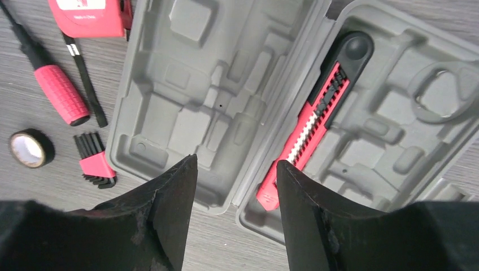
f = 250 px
If the items were listed from top to bottom as they appear in the image, would the black tape roll come after the tape measure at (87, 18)?
yes
If the image is split into two equal columns numbered 0 and 1 from the left, which holds the black tape roll, column 1 or column 0?
column 0
Hit the black tape roll from its right side, as seen in the image: would it move toward the picture's middle?
no
Suppose two copies of the tape measure slid sideways at the same speed in opposite directions. Which way, right or left, is the one that exits the photo first going?
left
